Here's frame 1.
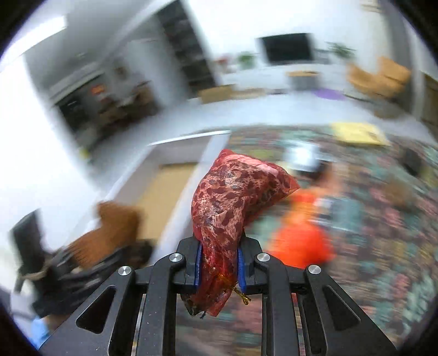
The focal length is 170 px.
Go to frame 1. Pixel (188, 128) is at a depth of 7.9 ft.
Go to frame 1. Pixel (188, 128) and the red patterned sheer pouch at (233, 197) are 8.1 ft apart.
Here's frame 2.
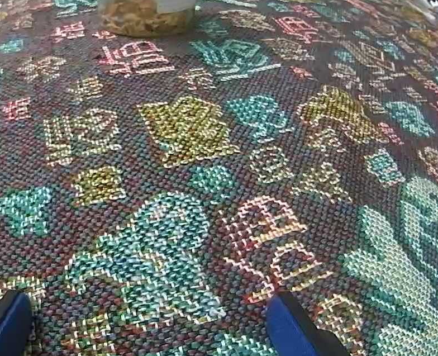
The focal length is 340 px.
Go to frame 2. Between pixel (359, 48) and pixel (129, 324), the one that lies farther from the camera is pixel (359, 48).
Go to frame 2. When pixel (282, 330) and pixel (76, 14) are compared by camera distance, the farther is pixel (76, 14).
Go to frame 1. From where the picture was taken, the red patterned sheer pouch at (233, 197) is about 0.3 ft away.
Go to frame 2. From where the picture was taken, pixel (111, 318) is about 0.3 ft away.
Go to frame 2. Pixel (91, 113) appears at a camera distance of 0.6 ft.
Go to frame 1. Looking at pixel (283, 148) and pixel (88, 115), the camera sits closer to pixel (283, 148).
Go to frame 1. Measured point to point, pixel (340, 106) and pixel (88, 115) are 14.9 ft apart.
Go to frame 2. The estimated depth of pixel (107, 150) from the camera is 0.5 ft.
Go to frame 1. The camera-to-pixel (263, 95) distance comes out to 8.0 ft.
